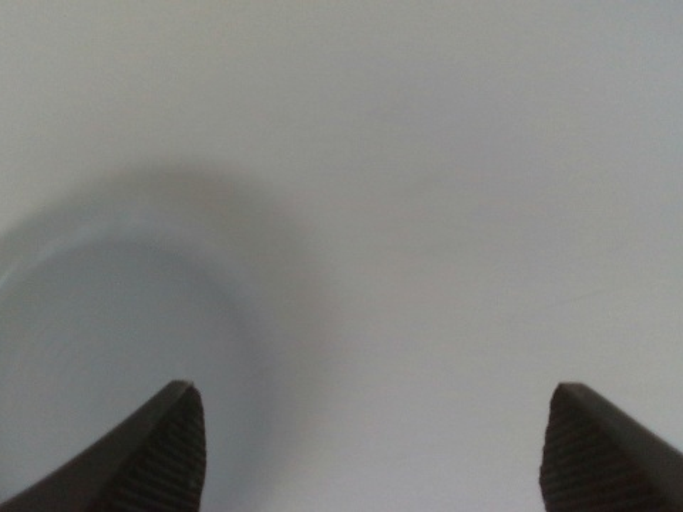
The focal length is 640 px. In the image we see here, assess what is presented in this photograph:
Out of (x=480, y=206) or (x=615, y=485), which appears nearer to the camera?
(x=615, y=485)

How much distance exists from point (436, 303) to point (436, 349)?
0.020 m

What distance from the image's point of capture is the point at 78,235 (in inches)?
12.47

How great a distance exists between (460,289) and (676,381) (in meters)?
0.096

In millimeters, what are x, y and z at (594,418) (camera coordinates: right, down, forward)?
(39, 25, 100)

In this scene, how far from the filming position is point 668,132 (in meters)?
0.284

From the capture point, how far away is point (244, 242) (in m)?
0.307

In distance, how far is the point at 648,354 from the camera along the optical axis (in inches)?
10.83

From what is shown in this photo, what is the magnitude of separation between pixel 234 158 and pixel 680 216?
0.203 metres

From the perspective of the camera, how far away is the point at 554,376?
0.279 meters

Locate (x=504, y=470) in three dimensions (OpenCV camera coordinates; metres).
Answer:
(0.070, 0.092, 0.278)

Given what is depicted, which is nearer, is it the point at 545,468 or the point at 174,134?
the point at 545,468

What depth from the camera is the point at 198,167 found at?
31.6cm

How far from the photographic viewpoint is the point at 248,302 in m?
0.302

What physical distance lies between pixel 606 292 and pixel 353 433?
12.7 cm

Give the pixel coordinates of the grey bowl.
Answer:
[87,357]

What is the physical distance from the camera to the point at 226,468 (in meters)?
0.289

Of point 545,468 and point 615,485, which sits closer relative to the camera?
point 615,485
